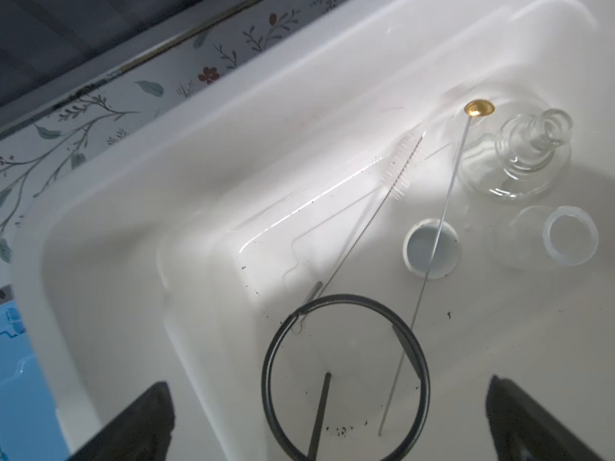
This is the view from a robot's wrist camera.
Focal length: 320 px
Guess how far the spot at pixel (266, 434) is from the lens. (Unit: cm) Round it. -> The spot at pixel (266, 434) sits about 21 cm away.
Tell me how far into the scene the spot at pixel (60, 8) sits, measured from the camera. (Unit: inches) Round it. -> It's about 12 in away.
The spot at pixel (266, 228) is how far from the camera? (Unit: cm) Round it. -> Approximately 30 cm.
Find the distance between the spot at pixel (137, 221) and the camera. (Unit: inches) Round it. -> It's roughly 7 in from the lens.
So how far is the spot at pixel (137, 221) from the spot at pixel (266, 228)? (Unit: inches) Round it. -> Somewhere around 5 in.
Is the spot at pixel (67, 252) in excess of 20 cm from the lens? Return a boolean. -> false
